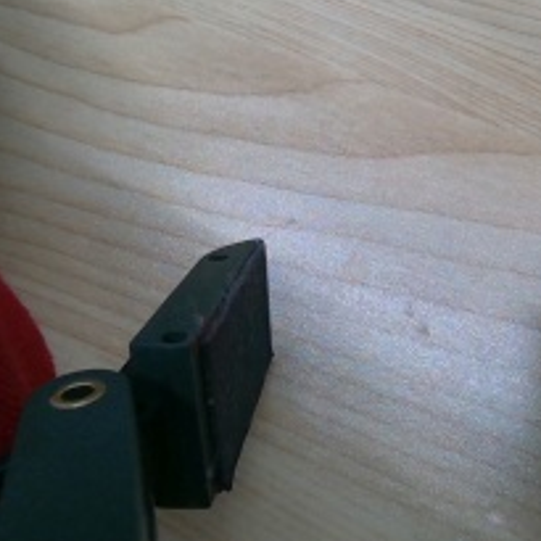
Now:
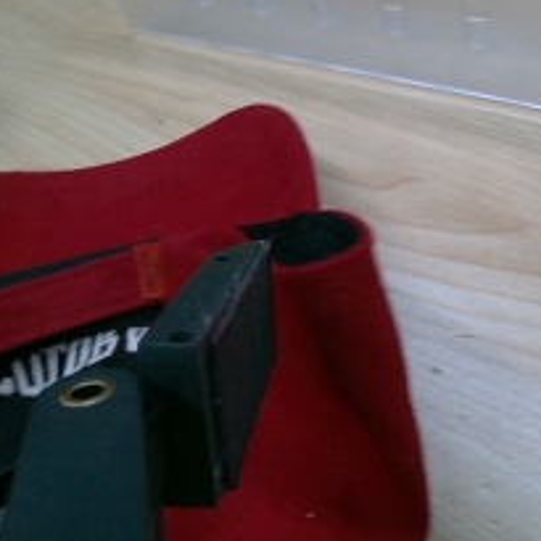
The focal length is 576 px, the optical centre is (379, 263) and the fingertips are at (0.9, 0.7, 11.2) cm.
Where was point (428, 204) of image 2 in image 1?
[190, 54]
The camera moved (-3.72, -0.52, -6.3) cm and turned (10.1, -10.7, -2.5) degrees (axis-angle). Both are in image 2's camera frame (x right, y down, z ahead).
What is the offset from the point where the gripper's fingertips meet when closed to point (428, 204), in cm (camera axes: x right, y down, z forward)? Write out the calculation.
In image 1: (190, 54)
Lens distortion: small
With the camera's turn undone = (190, 54) rotated by (-10.1, 10.7, 2.5) degrees = (316, 164)
Shift in x = 316 - 428 = -112 px
Pixels from centre = 316 - 379 = -63 px
Depth = (focal length × move right - pixels from centre × move ahead) / shift = (576 × (-3.72) - (-63) × (-6.3)) / (-112) = (-2142.72 - 396.9) / (-112) = -2539.62 / (-112) = 22.7 cm
Right of the camera = (x - centre x) × depth / focal length = (428 - 379) × 22.7 / 576 = 1.9 cm
Down from the camera = (y - centre y) × depth / focal length = (204 - 263) × 22.7 / 576 = -2.3 cm
From the fingertips = (right, down, depth) - fingertips = (1.9, -2.3, 22.7) - (0.9, 0.7, 11.2) = (1.0, -3.0, 11.5) cm
Between the fingers? no
